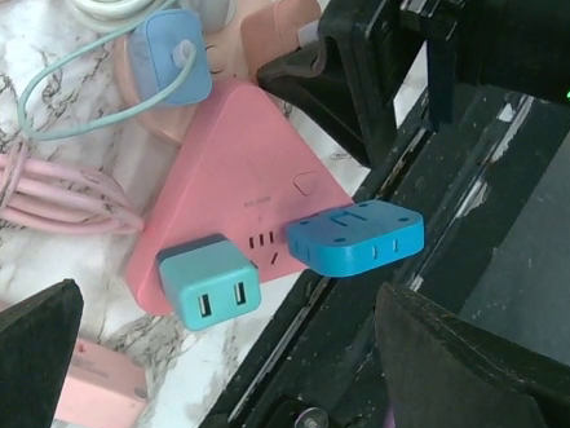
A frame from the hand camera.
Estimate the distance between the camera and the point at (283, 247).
30 cm
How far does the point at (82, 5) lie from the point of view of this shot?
24 cm
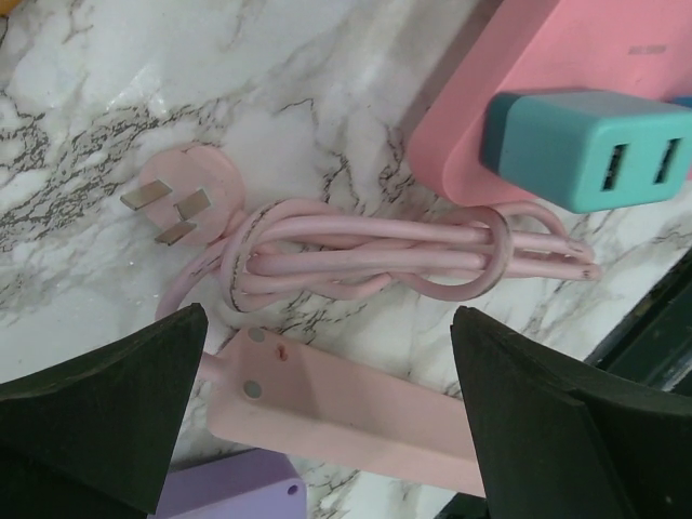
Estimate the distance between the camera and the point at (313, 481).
26 cm
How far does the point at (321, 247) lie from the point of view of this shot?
18 cm
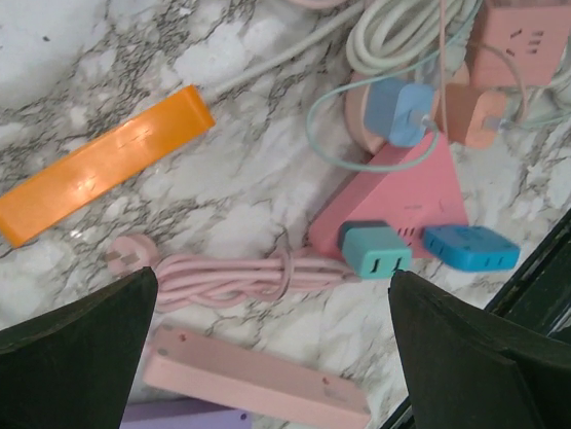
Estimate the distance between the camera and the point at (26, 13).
29 cm
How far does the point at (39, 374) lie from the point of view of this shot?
8 cm
